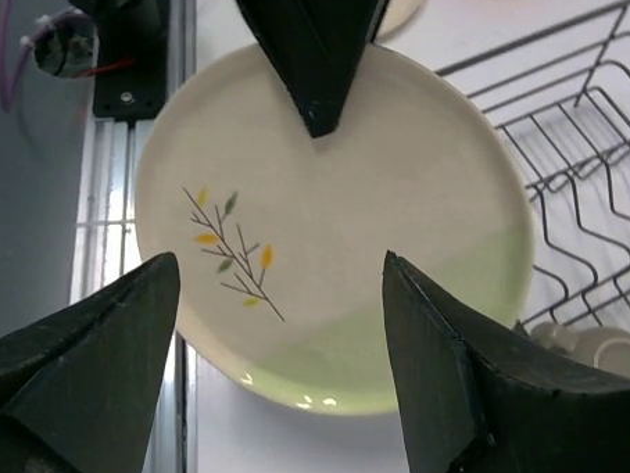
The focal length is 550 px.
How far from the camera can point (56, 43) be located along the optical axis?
544 mm

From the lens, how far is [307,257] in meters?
0.292

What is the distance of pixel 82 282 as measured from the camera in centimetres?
45.6

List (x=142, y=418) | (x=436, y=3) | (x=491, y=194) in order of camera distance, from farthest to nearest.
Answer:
1. (x=436, y=3)
2. (x=491, y=194)
3. (x=142, y=418)

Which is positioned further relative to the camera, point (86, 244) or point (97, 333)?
point (86, 244)

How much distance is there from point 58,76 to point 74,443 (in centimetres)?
53.3

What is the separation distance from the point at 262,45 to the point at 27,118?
1.238 feet

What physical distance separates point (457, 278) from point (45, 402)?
0.231 m

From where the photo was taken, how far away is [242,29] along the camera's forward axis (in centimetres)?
56.0

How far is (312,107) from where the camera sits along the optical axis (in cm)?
25.3

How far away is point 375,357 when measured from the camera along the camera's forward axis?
0.303 meters

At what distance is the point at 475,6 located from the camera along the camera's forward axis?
0.567m

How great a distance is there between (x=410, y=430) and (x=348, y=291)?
18.0 centimetres

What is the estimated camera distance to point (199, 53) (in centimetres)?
54.8

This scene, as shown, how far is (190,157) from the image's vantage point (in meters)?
0.286

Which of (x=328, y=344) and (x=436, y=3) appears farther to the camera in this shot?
(x=436, y=3)

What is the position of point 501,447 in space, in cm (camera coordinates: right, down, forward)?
(2.1, 2.4, 6.4)

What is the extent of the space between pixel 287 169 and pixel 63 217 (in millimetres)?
286

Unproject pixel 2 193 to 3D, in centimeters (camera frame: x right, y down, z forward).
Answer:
(-28.4, -3.9, 48.5)

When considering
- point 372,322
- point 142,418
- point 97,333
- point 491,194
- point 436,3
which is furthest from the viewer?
point 436,3

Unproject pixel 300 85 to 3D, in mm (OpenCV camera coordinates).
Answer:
(-7, -69, 248)

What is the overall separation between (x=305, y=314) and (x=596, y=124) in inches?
14.51
